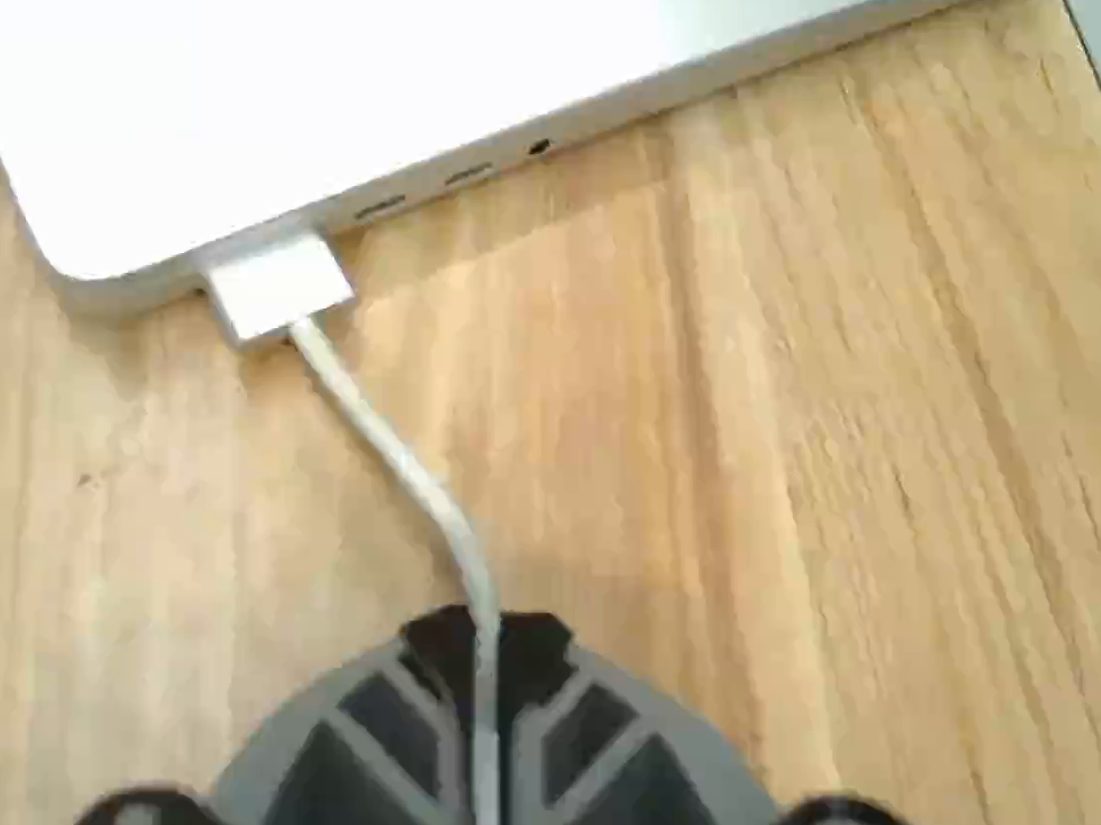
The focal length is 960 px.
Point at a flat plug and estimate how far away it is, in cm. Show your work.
Position in the image: (274, 290)
Opposite edges: (216, 311), (339, 262)
Apparent span = sqrt((339 - 216)^2 + (311 - 262)^2) = 132 px
True span: about 1.8 cm
Depth = focal length * true span / apparent span = 960 * 1.8 / 132 = 13.1 cm
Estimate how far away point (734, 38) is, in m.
0.160
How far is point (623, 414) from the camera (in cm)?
14.8
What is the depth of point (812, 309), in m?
0.162
